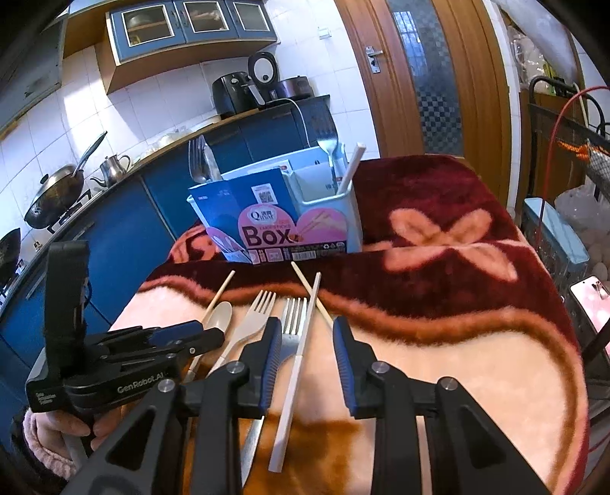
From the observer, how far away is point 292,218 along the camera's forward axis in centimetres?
22.9

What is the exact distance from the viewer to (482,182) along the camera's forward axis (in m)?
0.281

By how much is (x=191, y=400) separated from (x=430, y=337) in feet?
0.515

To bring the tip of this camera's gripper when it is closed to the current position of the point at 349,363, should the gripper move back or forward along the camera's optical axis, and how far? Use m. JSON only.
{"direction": "back", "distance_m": 0.043}

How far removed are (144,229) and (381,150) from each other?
4.481 ft

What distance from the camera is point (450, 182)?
0.304 meters

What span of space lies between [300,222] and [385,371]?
179mm

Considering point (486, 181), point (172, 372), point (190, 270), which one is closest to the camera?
point (172, 372)

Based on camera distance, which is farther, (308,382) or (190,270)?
(190,270)

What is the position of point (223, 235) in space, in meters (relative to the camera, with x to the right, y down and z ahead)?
(-0.095, -0.033, 0.257)

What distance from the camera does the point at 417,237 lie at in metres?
0.263

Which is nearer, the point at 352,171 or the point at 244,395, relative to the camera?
the point at 244,395

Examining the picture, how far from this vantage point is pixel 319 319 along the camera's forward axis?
194mm

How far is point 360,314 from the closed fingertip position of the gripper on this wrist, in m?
0.072

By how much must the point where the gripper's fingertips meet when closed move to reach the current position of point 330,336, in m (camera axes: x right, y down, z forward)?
(0.019, 0.020, 0.050)

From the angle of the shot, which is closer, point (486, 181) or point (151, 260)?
point (151, 260)

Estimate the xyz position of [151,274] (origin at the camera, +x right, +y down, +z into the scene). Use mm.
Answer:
(-284, 19, 365)

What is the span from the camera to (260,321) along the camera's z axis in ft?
0.693

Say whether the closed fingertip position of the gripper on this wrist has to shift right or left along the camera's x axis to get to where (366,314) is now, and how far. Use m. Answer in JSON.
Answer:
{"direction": "right", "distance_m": 0.049}

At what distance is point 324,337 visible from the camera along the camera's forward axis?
18.0cm

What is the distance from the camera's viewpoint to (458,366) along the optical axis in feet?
0.408

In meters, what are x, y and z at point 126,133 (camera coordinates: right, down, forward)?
(-0.929, -0.682, 0.797)

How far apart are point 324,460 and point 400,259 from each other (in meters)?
0.188

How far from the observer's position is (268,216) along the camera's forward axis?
0.230 m

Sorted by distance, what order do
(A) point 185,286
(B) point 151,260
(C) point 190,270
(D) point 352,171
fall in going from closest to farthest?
1. (D) point 352,171
2. (A) point 185,286
3. (C) point 190,270
4. (B) point 151,260

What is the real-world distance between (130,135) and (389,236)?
1317 mm

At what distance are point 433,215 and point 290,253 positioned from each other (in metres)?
0.187
